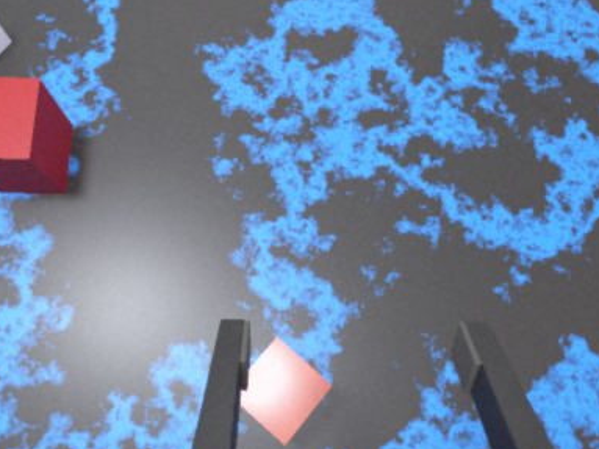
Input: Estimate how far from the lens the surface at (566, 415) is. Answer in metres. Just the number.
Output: 0.284
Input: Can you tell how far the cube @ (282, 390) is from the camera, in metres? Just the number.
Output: 0.236
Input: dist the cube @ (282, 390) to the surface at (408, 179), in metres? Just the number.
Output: 0.160
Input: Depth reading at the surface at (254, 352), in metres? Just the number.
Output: 0.276
